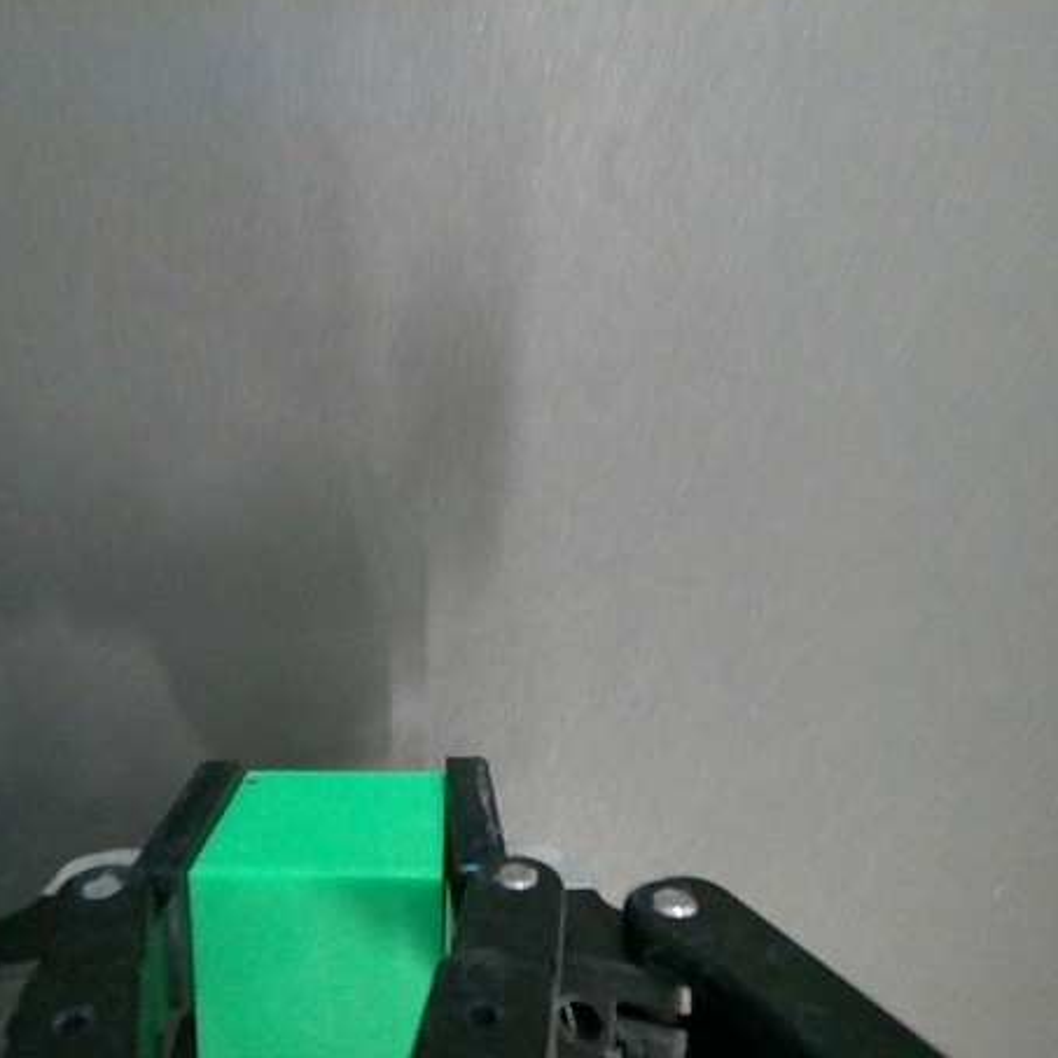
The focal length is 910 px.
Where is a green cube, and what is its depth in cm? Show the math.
Pixel: (316, 876)
Opposite edges: (190, 914), (444, 914)
Apparent size = 444 − 190 = 254 px
Actual size ≈ 3.4 cm
Distance = focal length × actual size / apparent size = 910 × 3.4 / 254 = 12.2 cm
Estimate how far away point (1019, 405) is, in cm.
18.8
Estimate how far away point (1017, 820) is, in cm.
20.3
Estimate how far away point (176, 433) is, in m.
0.182
